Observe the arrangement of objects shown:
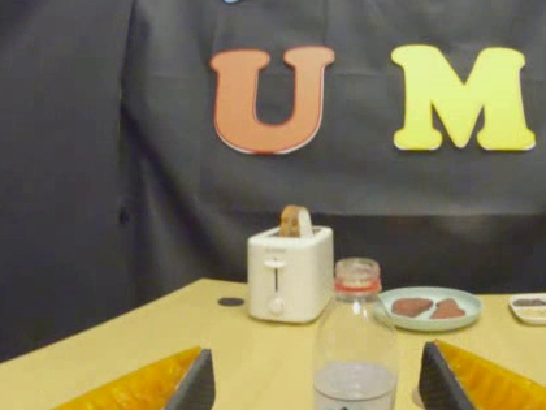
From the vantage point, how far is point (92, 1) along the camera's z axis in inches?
37.13

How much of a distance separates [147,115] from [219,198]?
12.66 inches

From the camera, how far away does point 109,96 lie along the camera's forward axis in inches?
40.87

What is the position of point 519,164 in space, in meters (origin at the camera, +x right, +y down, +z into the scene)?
(0.578, -0.102, 0.863)

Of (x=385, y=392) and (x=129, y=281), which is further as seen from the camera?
(x=129, y=281)

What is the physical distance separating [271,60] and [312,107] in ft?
0.61

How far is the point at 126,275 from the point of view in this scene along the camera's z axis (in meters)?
1.12

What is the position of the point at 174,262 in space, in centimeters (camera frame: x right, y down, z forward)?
(-26.1, 17.5, 108.3)

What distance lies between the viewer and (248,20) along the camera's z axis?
3.396 ft

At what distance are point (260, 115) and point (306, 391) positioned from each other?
0.76 m

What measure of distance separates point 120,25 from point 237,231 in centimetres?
73.7

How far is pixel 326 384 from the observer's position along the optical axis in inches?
9.75

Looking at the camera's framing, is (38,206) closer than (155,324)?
No

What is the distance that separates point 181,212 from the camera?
107.7 cm

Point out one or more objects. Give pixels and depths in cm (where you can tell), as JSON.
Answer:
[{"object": "clear plastic bottle", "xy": [354, 379]}, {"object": "white toaster", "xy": [289, 272], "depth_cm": 70.6}, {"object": "green plate", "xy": [429, 307], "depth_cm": 73.5}]

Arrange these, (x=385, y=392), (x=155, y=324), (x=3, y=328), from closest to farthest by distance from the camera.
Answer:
(x=385, y=392), (x=155, y=324), (x=3, y=328)

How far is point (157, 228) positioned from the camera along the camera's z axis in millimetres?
1084

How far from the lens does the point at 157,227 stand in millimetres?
1084
